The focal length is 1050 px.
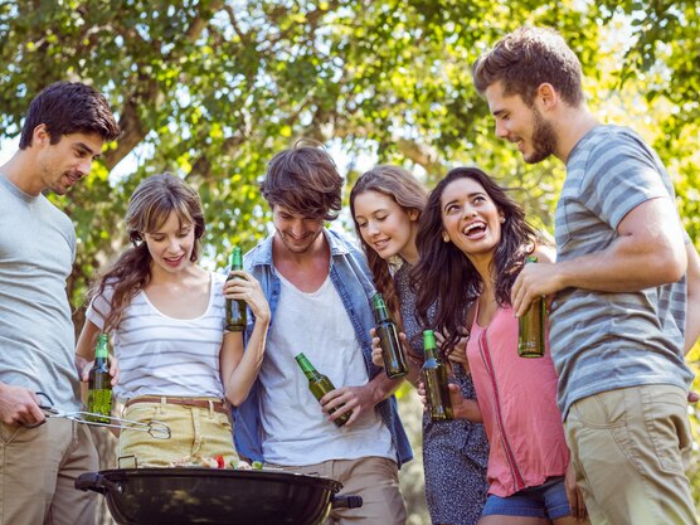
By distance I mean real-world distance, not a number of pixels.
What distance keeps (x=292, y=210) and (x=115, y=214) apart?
598cm

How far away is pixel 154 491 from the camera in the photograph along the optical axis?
3.09 meters

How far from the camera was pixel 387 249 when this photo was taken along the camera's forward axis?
4241 mm

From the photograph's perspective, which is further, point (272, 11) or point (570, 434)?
point (272, 11)

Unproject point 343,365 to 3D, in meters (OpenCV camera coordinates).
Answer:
(-0.03, 0.42, 4.25)

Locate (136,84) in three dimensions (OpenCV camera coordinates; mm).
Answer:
(-2020, -1680, 9876)

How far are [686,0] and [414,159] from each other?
3310 mm

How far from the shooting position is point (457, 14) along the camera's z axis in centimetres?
971

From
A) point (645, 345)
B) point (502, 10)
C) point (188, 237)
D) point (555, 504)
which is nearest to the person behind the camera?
point (645, 345)

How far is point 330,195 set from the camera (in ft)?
13.8

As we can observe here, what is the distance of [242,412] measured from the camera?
4232 millimetres

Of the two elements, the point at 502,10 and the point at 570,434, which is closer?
the point at 570,434

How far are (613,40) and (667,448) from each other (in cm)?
1108

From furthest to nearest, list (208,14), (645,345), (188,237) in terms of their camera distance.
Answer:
(208,14)
(188,237)
(645,345)

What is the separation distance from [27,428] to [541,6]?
331 inches

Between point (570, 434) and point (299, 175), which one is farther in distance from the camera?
point (299, 175)

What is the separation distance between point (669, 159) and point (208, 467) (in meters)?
9.37

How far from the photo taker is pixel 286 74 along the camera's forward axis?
9250 millimetres

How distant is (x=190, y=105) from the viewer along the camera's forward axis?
31.8ft

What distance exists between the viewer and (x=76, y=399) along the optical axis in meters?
3.89

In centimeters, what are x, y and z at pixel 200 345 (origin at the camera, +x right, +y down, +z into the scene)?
(-57, 32, 401)

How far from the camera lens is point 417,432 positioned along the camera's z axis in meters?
27.0

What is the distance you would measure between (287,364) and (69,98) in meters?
1.34
